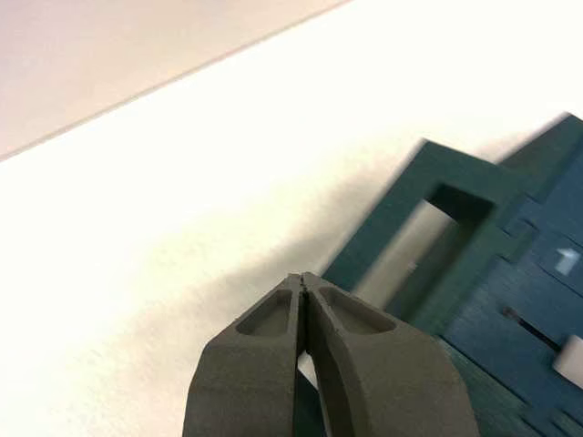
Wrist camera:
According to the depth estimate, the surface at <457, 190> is 16.8 cm from the camera.
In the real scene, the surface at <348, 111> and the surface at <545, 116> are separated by 12.2 cm, point to point.
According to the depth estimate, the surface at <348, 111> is 26.1 cm from the camera.
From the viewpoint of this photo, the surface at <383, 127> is 25.7 cm away.
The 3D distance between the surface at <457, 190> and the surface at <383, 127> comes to 10.1 cm.
